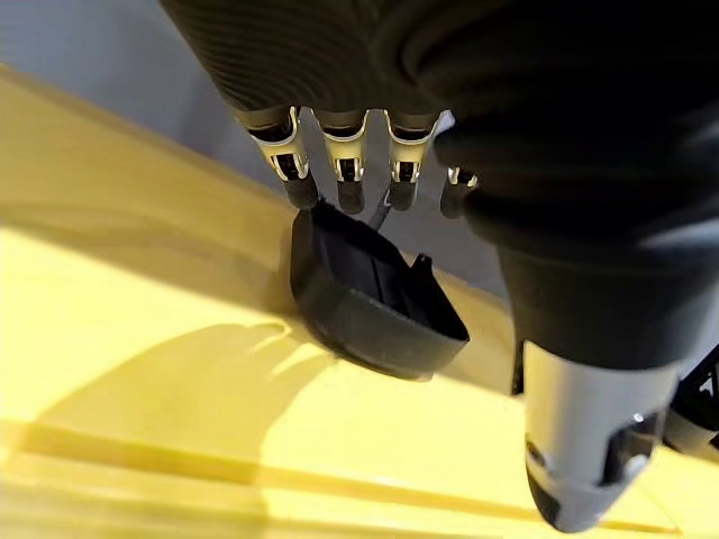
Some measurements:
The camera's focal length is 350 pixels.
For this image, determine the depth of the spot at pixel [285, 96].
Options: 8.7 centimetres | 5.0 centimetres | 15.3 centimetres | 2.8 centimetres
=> 8.7 centimetres
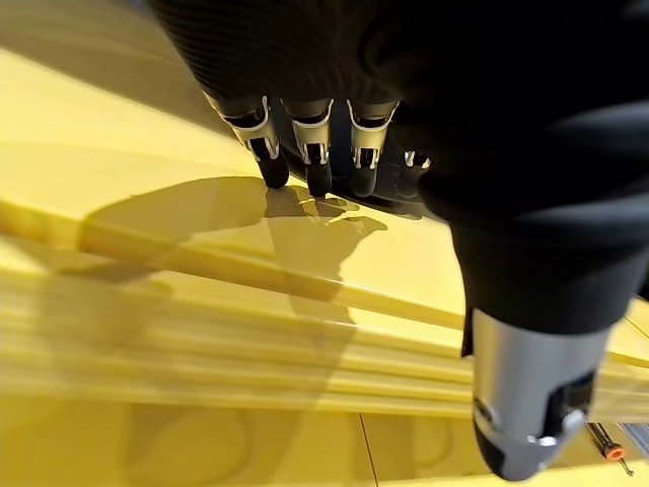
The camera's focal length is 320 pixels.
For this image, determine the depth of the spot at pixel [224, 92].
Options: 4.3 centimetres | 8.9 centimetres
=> 8.9 centimetres
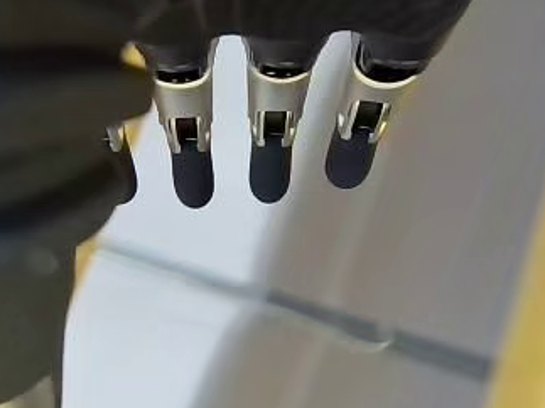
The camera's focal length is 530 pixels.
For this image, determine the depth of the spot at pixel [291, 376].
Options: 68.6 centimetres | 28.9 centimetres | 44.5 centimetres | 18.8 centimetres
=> 68.6 centimetres
